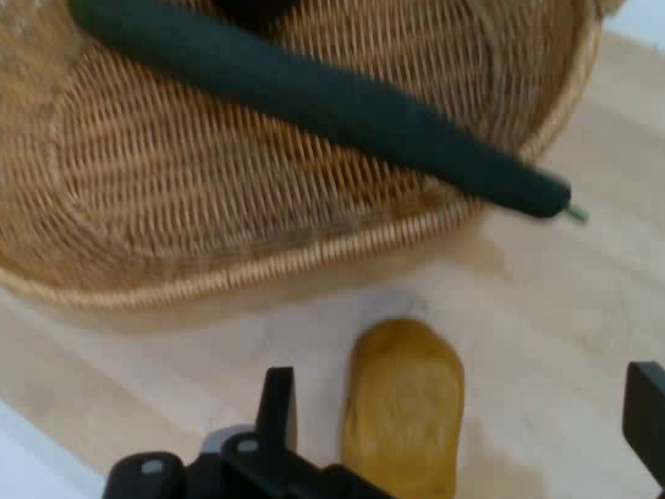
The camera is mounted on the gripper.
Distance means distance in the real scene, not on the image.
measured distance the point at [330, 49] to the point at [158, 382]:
8.5 inches
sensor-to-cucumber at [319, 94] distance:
13.9 inches
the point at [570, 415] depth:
14.2 inches
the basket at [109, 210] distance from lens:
17.1 inches
